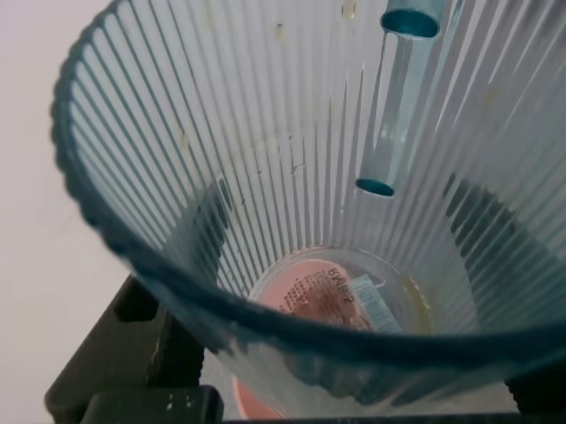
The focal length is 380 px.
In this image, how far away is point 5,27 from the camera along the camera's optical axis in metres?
0.454

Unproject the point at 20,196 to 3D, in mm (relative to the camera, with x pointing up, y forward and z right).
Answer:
(18, 439, -290)

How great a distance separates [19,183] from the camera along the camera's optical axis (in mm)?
440

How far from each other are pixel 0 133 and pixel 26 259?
14.5 cm

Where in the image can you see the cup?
(232, 141)

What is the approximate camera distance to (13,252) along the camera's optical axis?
1.438 feet

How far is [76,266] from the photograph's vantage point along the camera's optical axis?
442 millimetres

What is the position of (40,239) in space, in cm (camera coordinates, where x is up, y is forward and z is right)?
(-3.1, 43.8, -26.8)

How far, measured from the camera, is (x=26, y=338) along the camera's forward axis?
44.8cm

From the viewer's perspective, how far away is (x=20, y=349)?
1.471ft

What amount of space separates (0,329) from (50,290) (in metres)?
0.070

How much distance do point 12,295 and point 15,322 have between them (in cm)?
3.1

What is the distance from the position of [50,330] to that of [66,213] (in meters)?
0.136

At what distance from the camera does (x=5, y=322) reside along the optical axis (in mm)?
446

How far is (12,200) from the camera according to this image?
439mm
